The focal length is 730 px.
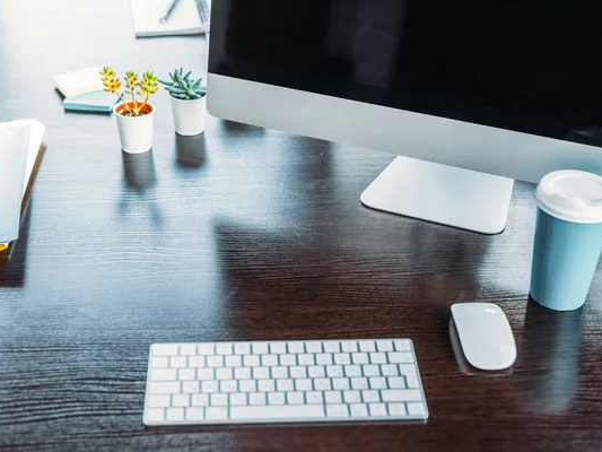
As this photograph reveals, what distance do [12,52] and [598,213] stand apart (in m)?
1.17

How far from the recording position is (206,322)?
0.84m

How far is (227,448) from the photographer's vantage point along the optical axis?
694mm

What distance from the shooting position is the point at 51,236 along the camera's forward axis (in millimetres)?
974

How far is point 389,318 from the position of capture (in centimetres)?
86

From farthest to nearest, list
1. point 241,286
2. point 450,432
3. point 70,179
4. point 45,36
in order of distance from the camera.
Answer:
point 45,36, point 70,179, point 241,286, point 450,432

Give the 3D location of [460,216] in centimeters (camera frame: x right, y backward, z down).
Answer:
(22, -102, -1)

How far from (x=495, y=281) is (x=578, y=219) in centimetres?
16

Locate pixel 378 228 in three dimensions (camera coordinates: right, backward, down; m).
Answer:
(0.11, -1.01, 0.00)

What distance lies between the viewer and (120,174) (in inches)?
43.8

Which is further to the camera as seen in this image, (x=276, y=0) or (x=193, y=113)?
(x=193, y=113)

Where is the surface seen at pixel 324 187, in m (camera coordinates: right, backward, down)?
(0.04, -1.10, -0.06)

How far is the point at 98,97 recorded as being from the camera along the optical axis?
1.29m

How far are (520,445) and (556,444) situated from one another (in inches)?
1.4

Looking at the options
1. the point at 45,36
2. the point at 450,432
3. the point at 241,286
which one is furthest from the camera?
the point at 45,36

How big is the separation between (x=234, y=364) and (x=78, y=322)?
197 mm

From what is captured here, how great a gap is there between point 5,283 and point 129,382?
244 millimetres

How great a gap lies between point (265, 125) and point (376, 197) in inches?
7.4

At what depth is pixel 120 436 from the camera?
2.30ft

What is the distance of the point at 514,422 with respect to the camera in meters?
0.73

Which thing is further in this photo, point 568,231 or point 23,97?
point 23,97

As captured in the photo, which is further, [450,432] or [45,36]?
[45,36]

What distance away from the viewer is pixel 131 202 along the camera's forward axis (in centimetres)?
105
